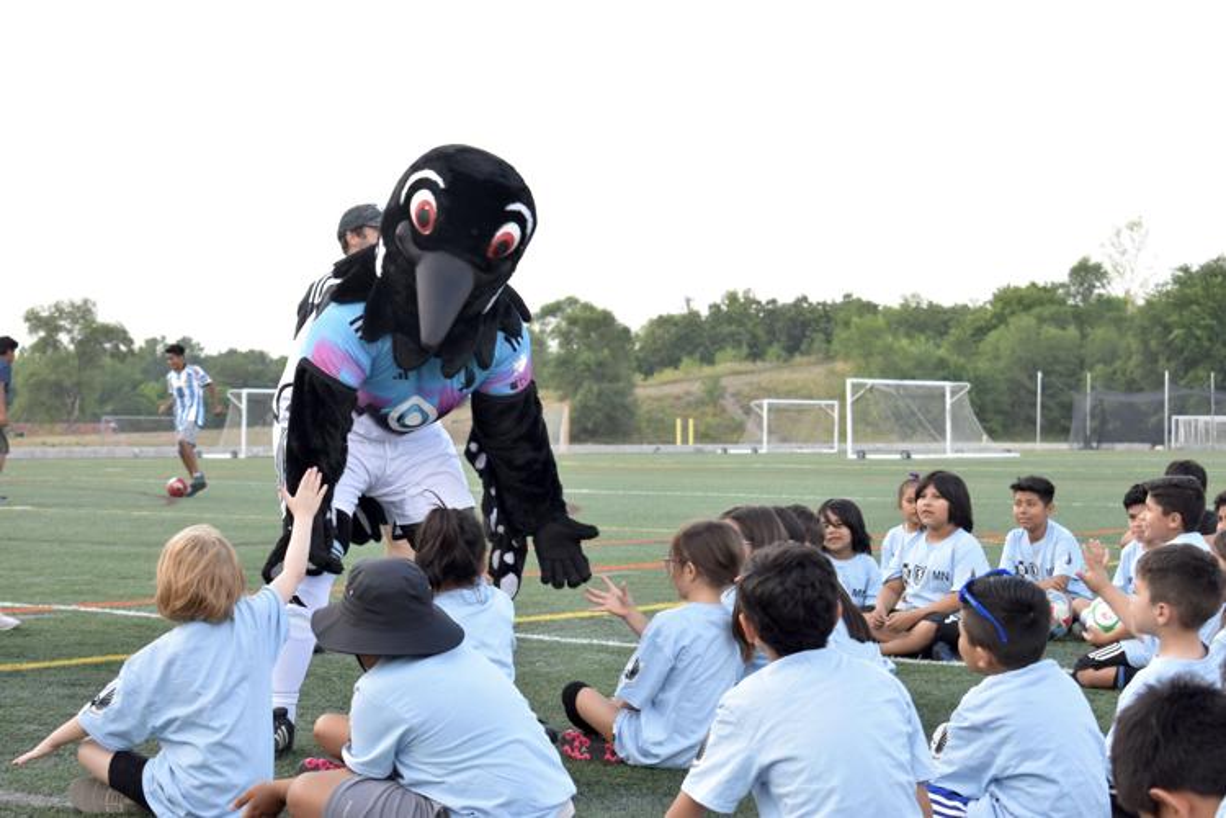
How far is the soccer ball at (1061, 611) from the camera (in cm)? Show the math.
Edge pixels: (1055, 590), (1061, 638)
Real span ≈ 24.8 cm
Apparent span = √((1061 − 1055)² + (638 − 590)²) = 48 px
Focal length ≈ 1680 px
Depth = focal length × real span ÷ apparent span = 1680 × 24.8 ÷ 48 = 868.0 cm
